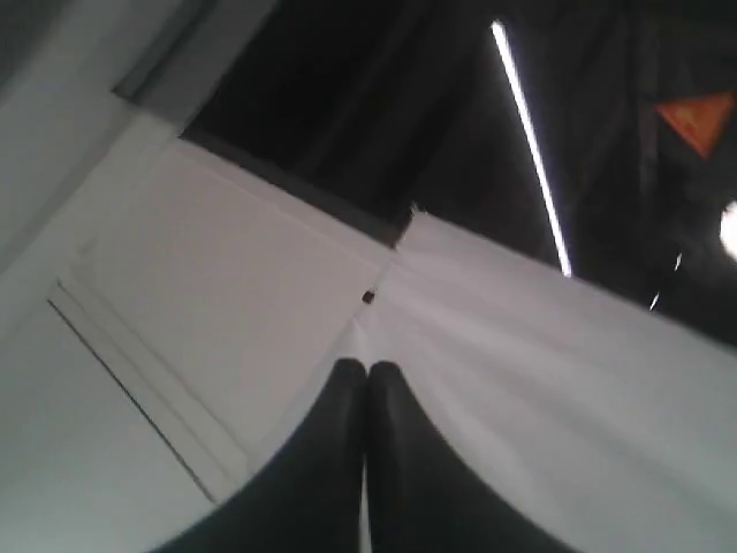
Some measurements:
In terms of distance to the camera, which is greater: pixel <475, 28> or pixel <529, 448>? Reply in plain English. As for pixel <475, 28> and pixel <529, 448>, the farther away is pixel <475, 28>.
Estimate depth: pixel <323, 260>. In cm, please. Reply in plain English. As far as I can tell, pixel <323, 260> is 93.5cm from the camera.
Compute the norm of the vector from pixel <529, 448> to pixel <323, 260>. In cm, please. Reply in plain English. The distance of pixel <529, 448> from pixel <323, 260> is about 41.9cm.
Along the viewing direction, how far away is pixel <516, 331>? In cm, please. Reply in plain English. Pixel <516, 331> appears at a camera distance of 80.5cm.
What's the depth to pixel <273, 151>? In cm, please. Reply in plain English. The distance between the camera and pixel <273, 151> comes out to 125.1cm.
Please give distance of pixel <359, 389> from pixel <273, 151>. In cm, please. Reply in plain English. The actual distance between pixel <359, 389> and pixel <273, 151> is close to 119.5cm.
How far away from the viewer does pixel <359, 389> sit? In cm, please. Reply in plain English. The distance between the lens and pixel <359, 389> is 10.1cm.
What is the depth value of pixel <654, 336>? In cm, please. Reply in plain English. The camera depth at pixel <654, 336> is 76.4cm.
